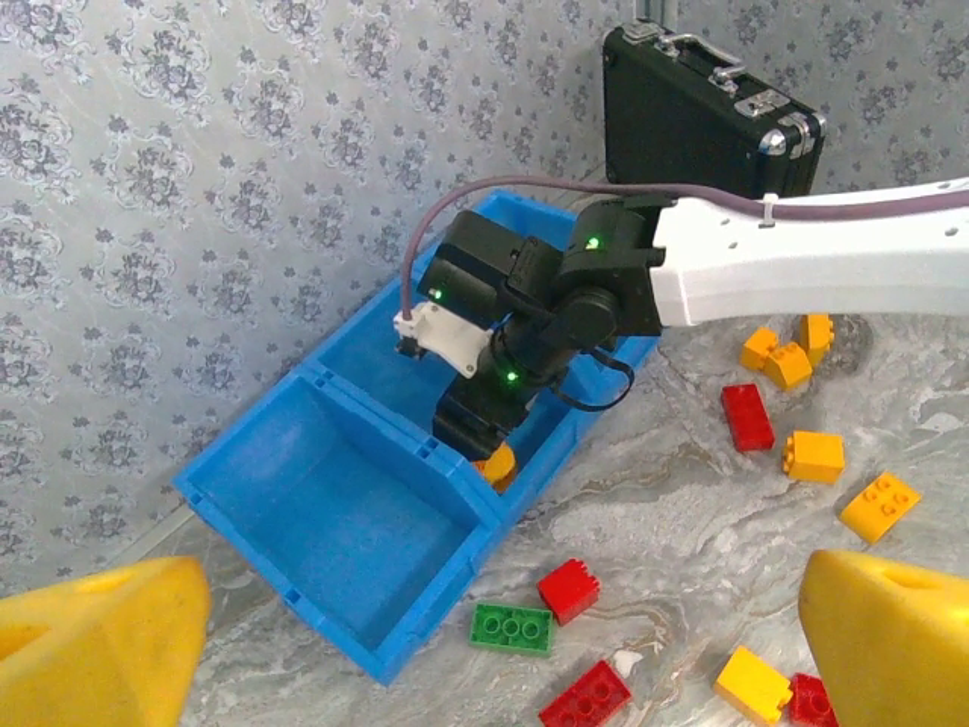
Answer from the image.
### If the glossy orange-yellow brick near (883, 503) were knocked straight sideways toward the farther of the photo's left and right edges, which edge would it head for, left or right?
left

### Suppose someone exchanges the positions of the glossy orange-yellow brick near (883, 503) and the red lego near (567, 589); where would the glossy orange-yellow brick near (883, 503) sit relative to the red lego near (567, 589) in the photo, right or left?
left

